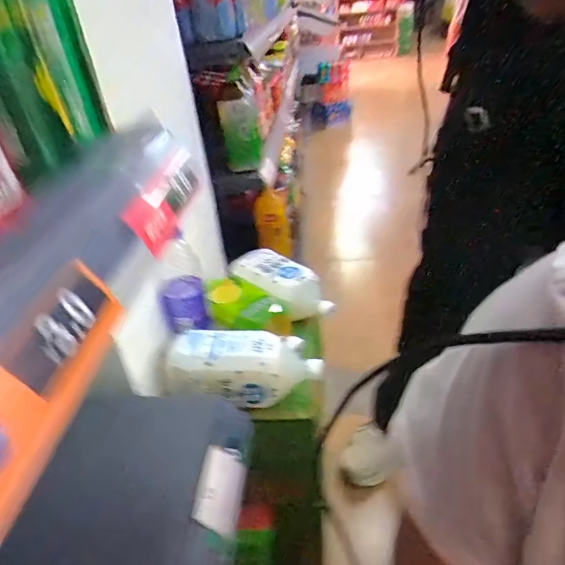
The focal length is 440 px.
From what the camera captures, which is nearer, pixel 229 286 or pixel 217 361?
pixel 217 361

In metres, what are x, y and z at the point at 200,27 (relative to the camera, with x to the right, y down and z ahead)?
(-0.165, -0.516, 0.888)

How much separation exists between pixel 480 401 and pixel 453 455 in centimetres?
3.8

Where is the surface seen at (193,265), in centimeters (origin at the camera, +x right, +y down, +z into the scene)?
(-12.7, -2.5, 62.9)

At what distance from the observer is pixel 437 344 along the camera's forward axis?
2.522 feet

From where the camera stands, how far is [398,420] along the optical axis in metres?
0.324

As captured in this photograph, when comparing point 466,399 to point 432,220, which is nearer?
point 466,399

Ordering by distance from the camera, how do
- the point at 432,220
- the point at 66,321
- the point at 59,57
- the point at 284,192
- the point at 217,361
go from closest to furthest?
the point at 66,321 < the point at 59,57 < the point at 217,361 < the point at 432,220 < the point at 284,192

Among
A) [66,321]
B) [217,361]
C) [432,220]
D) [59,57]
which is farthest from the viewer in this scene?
[432,220]

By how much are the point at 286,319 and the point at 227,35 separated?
619mm

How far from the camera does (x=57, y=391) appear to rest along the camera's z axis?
0.149 metres

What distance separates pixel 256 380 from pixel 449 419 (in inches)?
14.60

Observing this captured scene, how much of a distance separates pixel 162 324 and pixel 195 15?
63.5 centimetres

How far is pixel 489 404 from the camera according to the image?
0.252 meters

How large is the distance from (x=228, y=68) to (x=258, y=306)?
607 millimetres

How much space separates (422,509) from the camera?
27.8cm

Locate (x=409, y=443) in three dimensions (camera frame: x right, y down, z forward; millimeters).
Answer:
(87, 111, 300)

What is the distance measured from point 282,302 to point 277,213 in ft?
2.222

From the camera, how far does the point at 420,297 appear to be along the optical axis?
782 millimetres

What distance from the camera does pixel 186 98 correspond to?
2.818ft

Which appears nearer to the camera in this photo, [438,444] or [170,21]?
[438,444]

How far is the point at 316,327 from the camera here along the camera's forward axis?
29.80 inches

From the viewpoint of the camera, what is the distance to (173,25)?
775 mm
